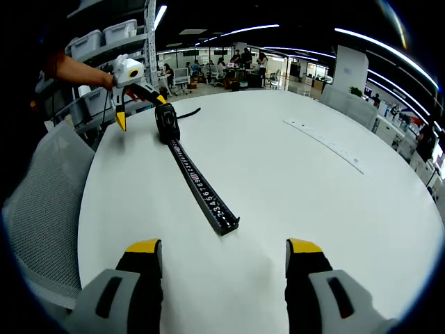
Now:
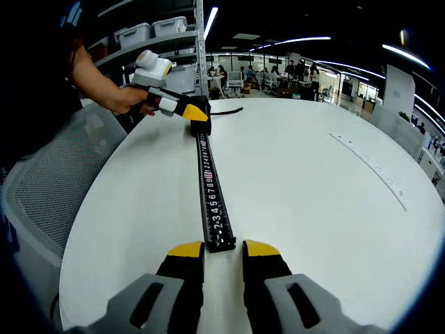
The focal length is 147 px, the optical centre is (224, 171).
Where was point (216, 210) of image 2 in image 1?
[214, 203]
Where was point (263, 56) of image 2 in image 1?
[209, 49]
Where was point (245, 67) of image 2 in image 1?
[191, 62]
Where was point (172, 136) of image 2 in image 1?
[144, 146]
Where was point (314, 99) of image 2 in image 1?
[262, 84]
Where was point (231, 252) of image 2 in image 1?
[237, 231]
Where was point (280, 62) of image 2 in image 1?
[226, 52]
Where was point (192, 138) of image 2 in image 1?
[164, 146]
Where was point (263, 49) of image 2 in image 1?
[209, 42]
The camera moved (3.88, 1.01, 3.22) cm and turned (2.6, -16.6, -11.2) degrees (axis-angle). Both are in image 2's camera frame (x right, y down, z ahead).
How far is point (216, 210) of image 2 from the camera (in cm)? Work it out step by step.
Match in image 1: (214, 203)
Lens distortion: small
With the camera's turn undone = (214, 203) rotated by (-2.6, 16.6, 11.2) degrees = (250, 212)
Shift in x = 250 - 216 = 34 px
Pixels from centre = 250 - 224 = 26 px
Depth = (focal length * move right - pixels from centre * move ahead) / shift = (147 * 3.88 - 26 * 3.22) / 34 = (570.36 - 83.72) / 34 = 486.64 / 34 = 14.3 cm
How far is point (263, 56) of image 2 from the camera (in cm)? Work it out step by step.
Match in image 1: (209, 49)
Lens distortion: too large to triangulate
Depth by eye: about 464.3 cm
